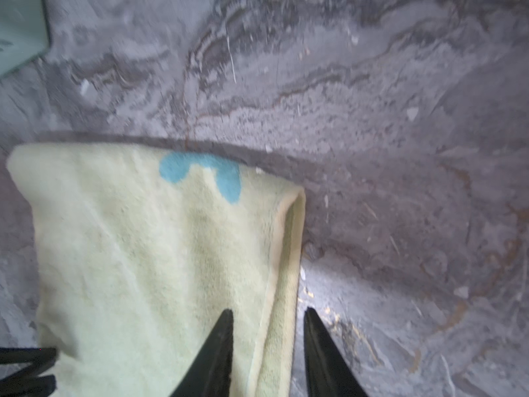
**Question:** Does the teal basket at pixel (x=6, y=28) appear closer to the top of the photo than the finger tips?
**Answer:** Yes.

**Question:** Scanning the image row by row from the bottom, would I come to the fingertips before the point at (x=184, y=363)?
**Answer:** No.

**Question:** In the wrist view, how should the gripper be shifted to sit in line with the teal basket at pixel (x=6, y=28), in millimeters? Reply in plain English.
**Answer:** 193 millimeters to the left and 118 millimeters up, then it's aligned.

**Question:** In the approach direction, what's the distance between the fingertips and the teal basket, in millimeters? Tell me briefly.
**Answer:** 140 millimeters forward.

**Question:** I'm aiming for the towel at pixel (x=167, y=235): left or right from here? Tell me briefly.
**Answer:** The towel? left.

